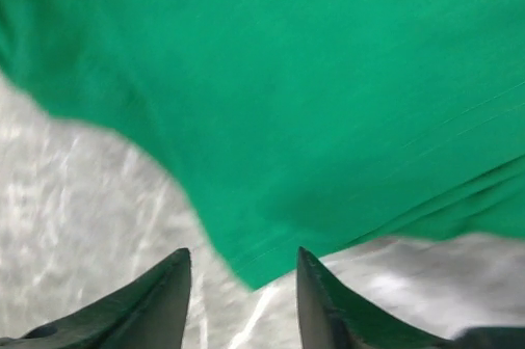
[INFO] the green cloth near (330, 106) fingertip range (cm): 7
